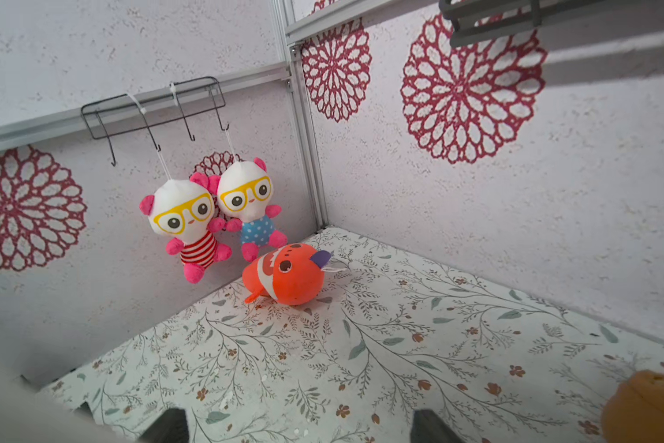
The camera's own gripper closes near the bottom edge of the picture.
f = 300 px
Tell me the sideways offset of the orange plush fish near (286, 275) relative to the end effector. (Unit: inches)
left 1.0 inches
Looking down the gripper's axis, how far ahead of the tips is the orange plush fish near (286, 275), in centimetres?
36.4 centimetres
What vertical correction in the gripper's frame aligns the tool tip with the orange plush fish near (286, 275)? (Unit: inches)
down 6.1 inches
